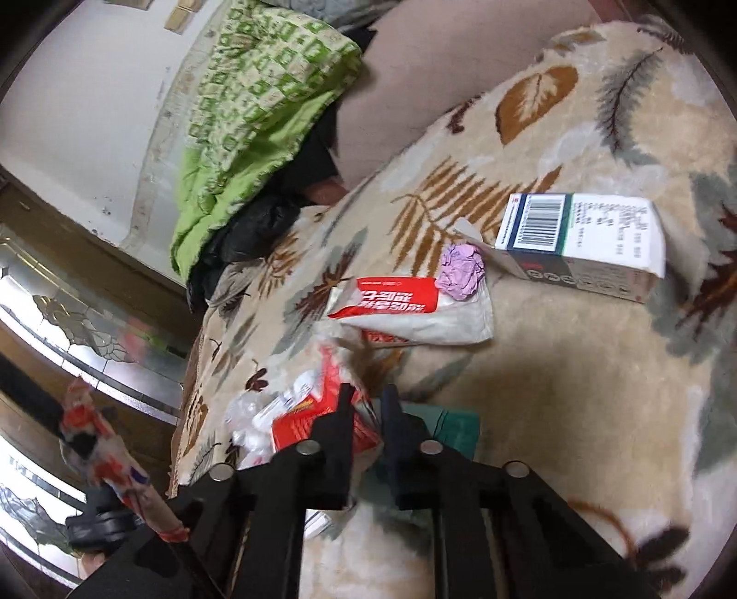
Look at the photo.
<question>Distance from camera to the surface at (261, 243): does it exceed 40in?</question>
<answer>No</answer>
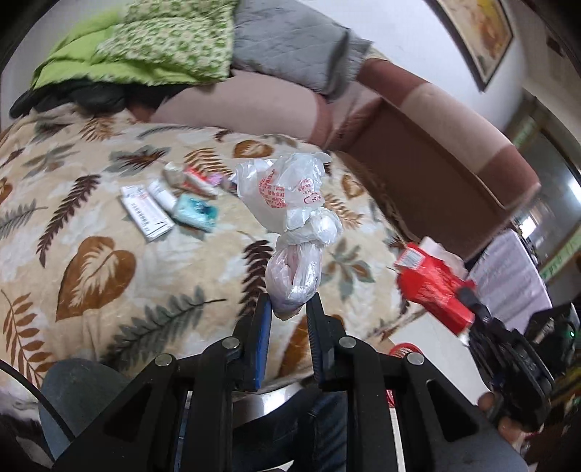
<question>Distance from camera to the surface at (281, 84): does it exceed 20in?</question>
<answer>Yes</answer>
